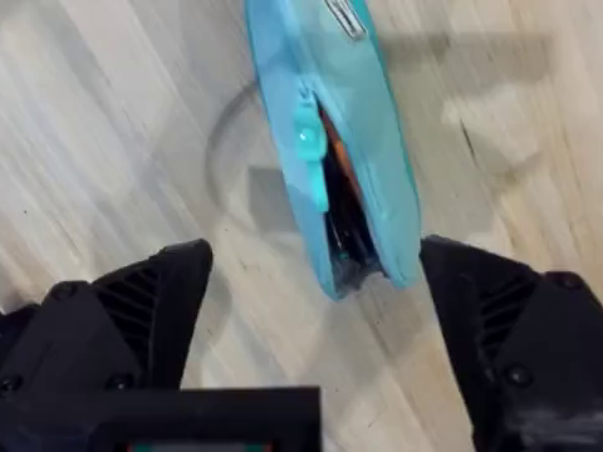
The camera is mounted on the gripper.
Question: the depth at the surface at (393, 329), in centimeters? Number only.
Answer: 41

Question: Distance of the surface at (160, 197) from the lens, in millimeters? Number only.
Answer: 387

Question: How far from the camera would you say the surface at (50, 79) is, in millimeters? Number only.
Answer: 360

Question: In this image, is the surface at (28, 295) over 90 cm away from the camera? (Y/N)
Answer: N

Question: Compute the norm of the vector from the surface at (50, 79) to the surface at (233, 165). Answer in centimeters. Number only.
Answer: 15

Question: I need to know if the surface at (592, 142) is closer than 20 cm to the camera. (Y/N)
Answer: N

